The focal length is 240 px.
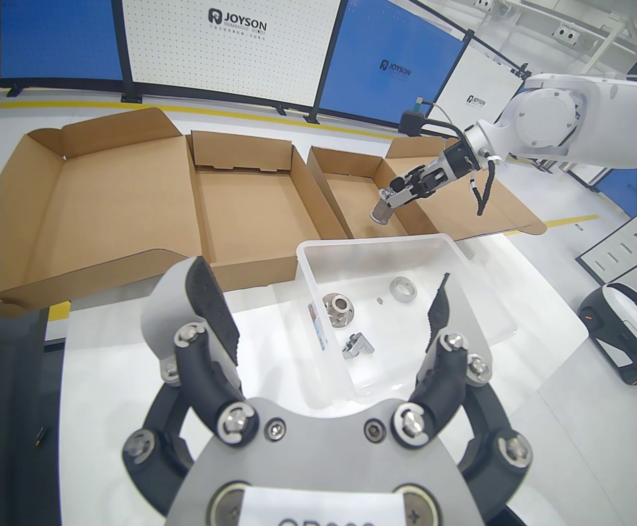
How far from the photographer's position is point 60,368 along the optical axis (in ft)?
0.827

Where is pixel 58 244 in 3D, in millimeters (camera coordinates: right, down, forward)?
(-347, -27, 302)

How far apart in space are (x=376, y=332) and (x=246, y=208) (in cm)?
32.9

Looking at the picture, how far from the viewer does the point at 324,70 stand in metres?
1.726

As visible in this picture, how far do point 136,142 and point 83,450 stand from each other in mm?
476

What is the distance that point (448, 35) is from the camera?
5.855ft

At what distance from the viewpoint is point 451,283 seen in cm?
10.1

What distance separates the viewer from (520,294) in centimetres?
52.8

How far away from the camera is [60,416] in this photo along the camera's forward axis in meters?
0.221

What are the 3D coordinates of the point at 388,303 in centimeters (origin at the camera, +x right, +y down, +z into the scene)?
(13.7, 6.8, 42.6)

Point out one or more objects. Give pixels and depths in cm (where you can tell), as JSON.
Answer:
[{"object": "plain ring", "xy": [402, 289]}, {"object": "small bracket", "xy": [358, 345], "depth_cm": 34.7}, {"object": "clear bin", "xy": [373, 242]}, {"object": "flanged hub", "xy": [340, 307], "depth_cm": 37.8}, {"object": "white counter", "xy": [527, 279], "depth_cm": 56.8}]

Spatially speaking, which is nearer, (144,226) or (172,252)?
(172,252)

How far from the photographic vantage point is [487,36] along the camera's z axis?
2261 millimetres

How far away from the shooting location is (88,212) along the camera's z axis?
33.3cm

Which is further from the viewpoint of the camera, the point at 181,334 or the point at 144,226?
the point at 144,226

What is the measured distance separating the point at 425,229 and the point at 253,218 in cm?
35.4

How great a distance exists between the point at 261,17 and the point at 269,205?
5.618 ft

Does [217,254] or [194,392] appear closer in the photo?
[194,392]
